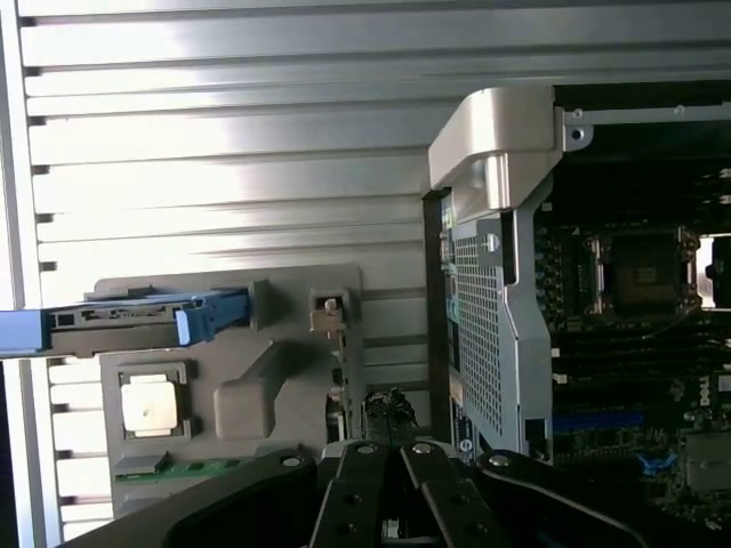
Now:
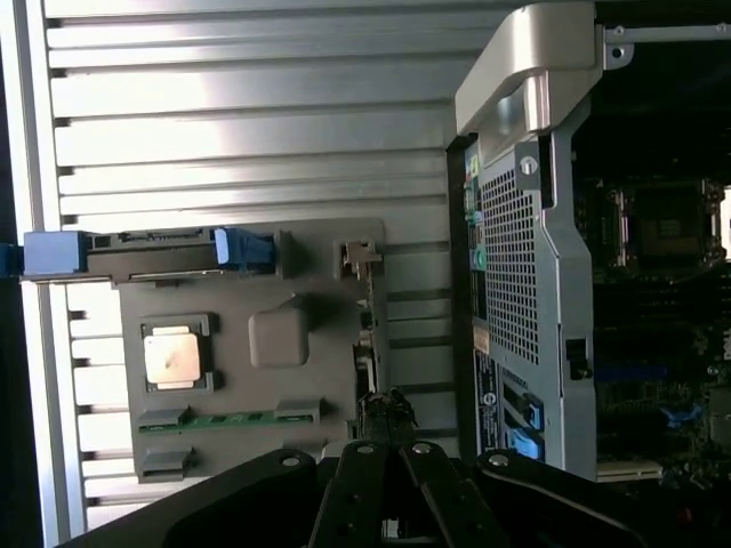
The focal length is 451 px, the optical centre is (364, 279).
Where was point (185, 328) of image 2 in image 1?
[162, 376]
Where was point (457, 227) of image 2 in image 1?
[433, 276]
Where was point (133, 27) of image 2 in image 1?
[111, 75]
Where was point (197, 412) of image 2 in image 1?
[175, 458]
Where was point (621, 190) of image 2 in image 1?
[598, 237]
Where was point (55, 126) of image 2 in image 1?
[33, 174]
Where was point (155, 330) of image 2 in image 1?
[133, 378]
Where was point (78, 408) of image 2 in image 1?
[57, 453]
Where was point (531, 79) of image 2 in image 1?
[492, 158]
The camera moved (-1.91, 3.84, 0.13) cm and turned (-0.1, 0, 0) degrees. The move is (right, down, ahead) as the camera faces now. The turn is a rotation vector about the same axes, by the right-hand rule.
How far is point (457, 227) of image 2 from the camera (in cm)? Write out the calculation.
Match in image 1: (433, 276)
Lens distortion: small
Corrected for the turn = (433, 276) rotated by (0.1, 0, 0) degrees = (433, 275)
Parallax in y = 275 − 227 = 48 px
Pixels from centre = 275 − 279 = -4 px
Depth = (focal length × move down − pixels from centre × move ahead) ÷ parallax = (451 × 3.84 − (-4) × 0.13) ÷ 48 = (1731.84 − (-0.52)) ÷ 48 = 1732.36 ÷ 48 = 36.1 cm
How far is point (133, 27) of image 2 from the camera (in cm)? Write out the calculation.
Match in image 1: (111, 75)
Lens distortion: small
Corrected for the turn = (111, 75) rotated by (0.1, 0, 0) degrees = (111, 74)
Parallax in y = 74 − 27 = 47 px
Pixels from centre = 74 − 279 = -205 px
Depth = (focal length × move down − pixels from centre × move ahead) ÷ parallax = (451 × 3.84 − (-205) × 0.13) ÷ 47 = (1731.84 − (-26.65)) ÷ 47 = 1758.49 ÷ 47 = 37.4 cm
